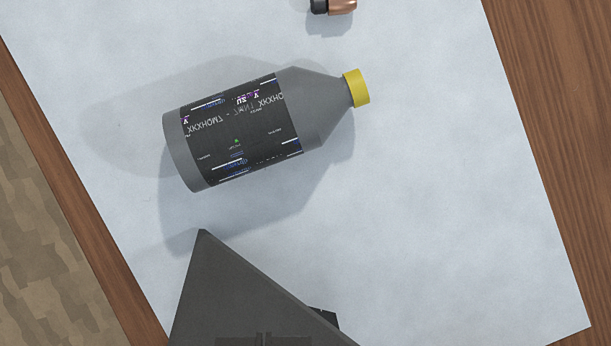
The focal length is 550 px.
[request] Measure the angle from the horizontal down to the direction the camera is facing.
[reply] 77 deg
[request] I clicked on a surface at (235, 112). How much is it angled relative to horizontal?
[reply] 32 deg
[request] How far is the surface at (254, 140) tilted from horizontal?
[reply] 11 deg
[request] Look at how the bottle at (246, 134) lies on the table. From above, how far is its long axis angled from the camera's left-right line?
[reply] 20 deg
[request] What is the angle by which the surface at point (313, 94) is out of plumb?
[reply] 51 deg
